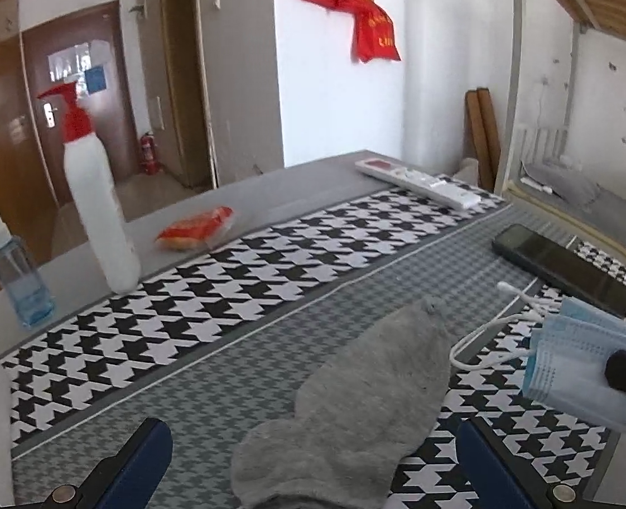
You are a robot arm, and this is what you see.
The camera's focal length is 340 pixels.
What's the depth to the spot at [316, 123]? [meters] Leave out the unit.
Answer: 1.378
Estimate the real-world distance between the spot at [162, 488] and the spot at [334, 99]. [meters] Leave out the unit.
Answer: 1.480
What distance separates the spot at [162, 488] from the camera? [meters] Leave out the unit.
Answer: 0.132
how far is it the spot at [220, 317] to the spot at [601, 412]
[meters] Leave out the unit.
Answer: 0.248
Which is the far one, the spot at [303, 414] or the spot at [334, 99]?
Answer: spot at [334, 99]
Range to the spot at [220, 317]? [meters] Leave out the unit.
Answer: 0.243
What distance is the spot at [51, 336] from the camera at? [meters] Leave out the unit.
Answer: 0.232
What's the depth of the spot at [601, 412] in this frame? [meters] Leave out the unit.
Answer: 0.105
